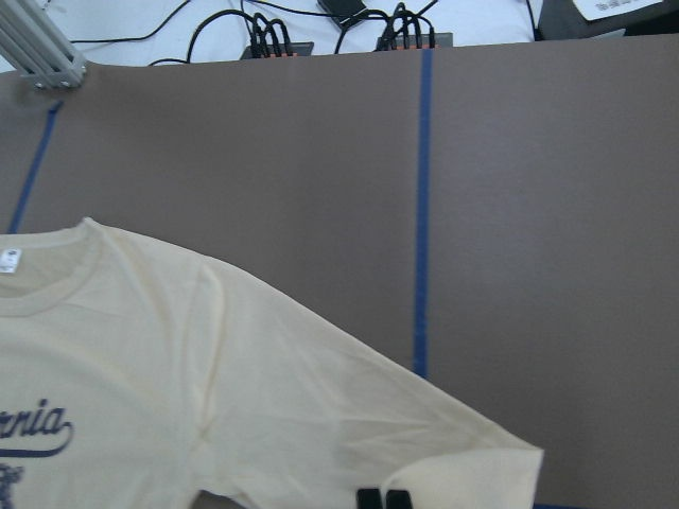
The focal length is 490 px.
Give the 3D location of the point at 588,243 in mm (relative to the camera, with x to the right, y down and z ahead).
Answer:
(192, -7, 382)

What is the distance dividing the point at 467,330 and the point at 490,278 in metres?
0.05

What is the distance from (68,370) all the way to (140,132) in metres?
0.24

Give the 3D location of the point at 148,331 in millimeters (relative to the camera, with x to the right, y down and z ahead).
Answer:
(-163, 66, 415)

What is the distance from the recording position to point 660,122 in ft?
1.35

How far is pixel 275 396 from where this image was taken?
0.38m

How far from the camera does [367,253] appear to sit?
41.0cm

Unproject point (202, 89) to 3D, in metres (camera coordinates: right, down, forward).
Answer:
(-0.145, -0.171, 0.513)

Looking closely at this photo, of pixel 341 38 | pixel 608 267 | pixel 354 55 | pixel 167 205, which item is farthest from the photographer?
pixel 341 38

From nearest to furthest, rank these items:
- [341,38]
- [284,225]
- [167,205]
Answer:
[284,225]
[167,205]
[341,38]

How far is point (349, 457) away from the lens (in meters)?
0.35

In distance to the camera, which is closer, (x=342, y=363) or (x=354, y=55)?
(x=342, y=363)

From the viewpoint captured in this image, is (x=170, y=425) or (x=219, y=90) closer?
(x=170, y=425)

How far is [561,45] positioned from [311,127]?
0.25 m

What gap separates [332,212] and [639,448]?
11.17 inches

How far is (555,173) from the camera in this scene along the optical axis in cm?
40.9

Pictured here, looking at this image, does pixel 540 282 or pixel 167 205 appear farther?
pixel 167 205

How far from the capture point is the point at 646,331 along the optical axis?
0.35 meters

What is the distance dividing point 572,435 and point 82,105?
0.56 meters

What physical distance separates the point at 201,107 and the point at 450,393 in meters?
0.37

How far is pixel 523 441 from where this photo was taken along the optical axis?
1.097 ft

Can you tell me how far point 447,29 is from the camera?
24.53 inches

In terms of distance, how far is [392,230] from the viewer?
1.359 feet
